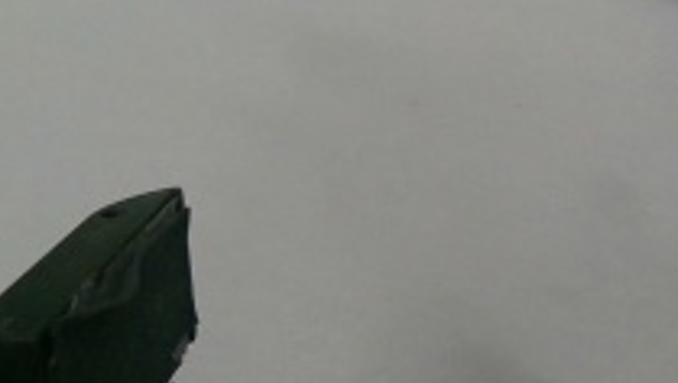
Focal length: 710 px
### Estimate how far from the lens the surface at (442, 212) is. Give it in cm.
Approximately 15.9 cm.

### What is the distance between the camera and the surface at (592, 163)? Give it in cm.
Approximately 16.5 cm.

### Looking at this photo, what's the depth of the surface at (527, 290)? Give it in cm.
Approximately 14.8 cm.

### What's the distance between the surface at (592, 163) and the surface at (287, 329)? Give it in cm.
Approximately 8.1 cm.

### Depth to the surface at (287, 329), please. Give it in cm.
Approximately 14.7 cm.

